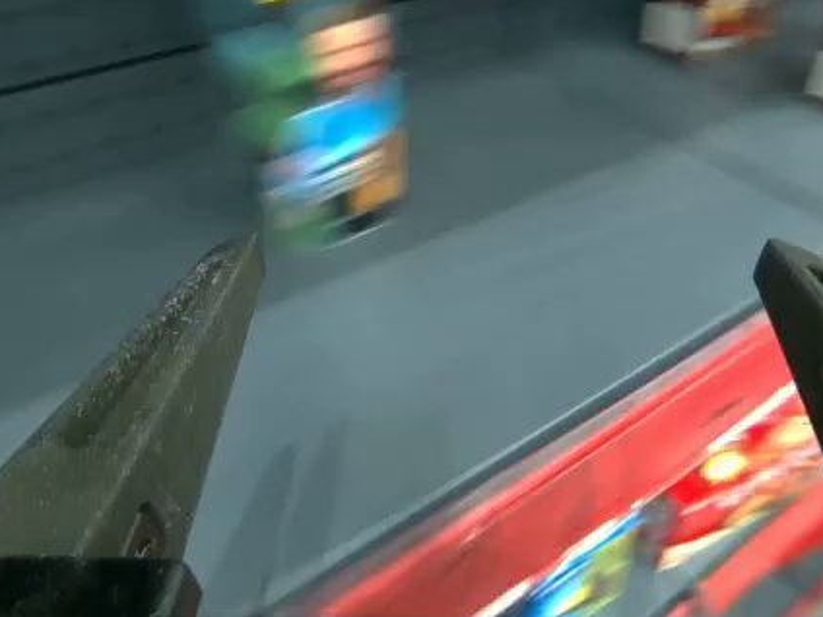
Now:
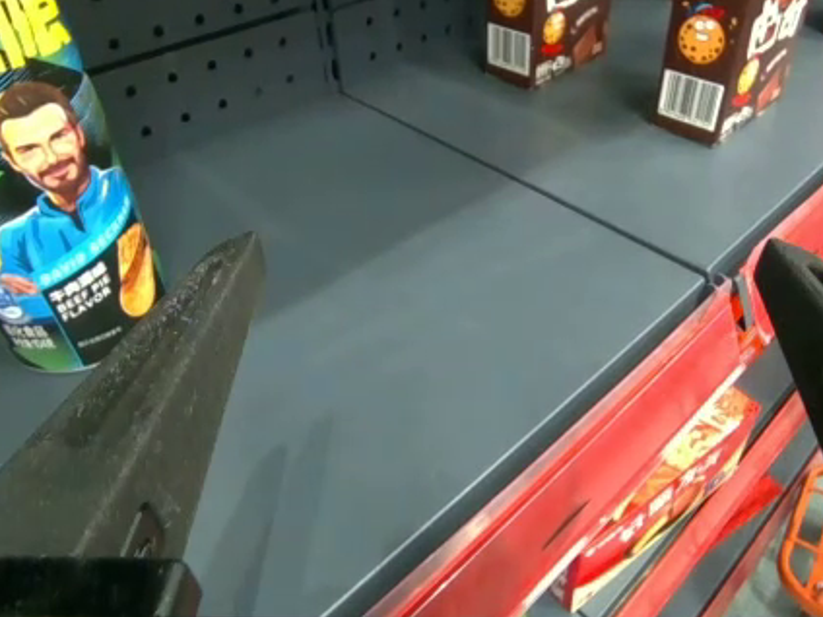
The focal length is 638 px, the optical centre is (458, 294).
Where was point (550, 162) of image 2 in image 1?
[710, 127]
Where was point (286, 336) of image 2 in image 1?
[487, 238]
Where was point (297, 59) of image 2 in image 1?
[478, 24]
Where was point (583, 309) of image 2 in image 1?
[744, 244]
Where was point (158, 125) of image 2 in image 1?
hidden
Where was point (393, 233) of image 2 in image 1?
[570, 171]
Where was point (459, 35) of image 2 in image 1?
[616, 16]
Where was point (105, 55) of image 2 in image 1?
hidden
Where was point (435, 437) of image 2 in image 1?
[620, 322]
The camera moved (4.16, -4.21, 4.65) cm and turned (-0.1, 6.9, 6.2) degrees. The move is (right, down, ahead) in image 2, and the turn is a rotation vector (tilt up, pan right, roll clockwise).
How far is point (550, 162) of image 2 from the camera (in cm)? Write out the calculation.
In image 1: (710, 127)
Lens distortion: small
Corrected for the turn = (710, 127) rotated by (0.1, -6.9, -6.2) degrees = (607, 111)
Disparity in x = 607 − 550 = 57 px
Pixels from centre = 607 − 458 = 149 px
Depth = (focal length × move right − pixels from centre × move ahead) / disparity = (638 × 4.16 − 149 × 4.65) / 57 = (2654.08 − 692.85) / 57 = 1961.23 / 57 = 34.4 cm
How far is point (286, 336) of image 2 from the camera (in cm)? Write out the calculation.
In image 1: (487, 238)
Lens distortion: small
Corrected for the turn = (487, 238) rotated by (0.1, -6.9, -6.2) degrees = (404, 238)
Disparity in x = 404 − 286 = 118 px
Pixels from centre = 404 − 458 = -54 px
Depth = (focal length × move right − pixels from centre × move ahead) / disparity = (638 × 4.16 − (-54) × 4.65) / 118 = (2654.08 − (-251.1)) / 118 = 2905.18 / 118 = 24.6 cm
